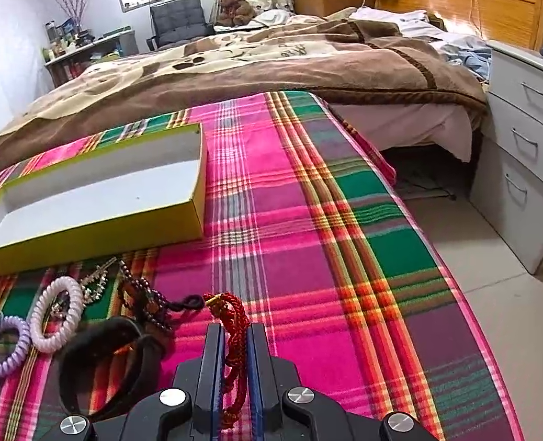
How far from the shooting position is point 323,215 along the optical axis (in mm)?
231

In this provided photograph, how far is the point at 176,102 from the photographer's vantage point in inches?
29.72

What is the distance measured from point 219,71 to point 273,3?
6.919 ft

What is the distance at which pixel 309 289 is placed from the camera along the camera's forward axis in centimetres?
18.2

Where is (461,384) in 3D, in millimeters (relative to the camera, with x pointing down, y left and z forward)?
(76, -96, 123)

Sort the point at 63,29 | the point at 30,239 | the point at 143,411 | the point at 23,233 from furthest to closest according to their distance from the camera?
1. the point at 63,29
2. the point at 23,233
3. the point at 30,239
4. the point at 143,411

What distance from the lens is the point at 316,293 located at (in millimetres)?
179

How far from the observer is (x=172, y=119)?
445 mm

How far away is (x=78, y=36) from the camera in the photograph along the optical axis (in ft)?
6.988

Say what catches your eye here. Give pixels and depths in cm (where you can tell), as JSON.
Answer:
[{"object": "red braided cord bracelet", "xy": [234, 351]}, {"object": "brown blanket", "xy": [261, 64], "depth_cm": 91.7}, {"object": "black wristband", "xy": [109, 372], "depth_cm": 14.6}, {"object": "white spiral bracelet", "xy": [57, 314]}, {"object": "empty yellow box", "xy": [109, 236], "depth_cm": 21.0}, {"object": "purple spiral band", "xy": [4, 347]}]

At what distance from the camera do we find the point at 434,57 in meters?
0.914

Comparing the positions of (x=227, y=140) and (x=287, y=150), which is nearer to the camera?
(x=287, y=150)

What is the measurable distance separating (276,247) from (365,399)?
11.3 centimetres

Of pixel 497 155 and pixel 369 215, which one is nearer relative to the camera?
pixel 369 215

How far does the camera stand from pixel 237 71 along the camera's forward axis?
0.870 metres

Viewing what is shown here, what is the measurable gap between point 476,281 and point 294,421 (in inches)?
35.28

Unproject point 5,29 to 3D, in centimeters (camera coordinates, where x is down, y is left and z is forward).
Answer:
(-151.4, 186.0, 143.4)

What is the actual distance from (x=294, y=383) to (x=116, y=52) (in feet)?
9.448
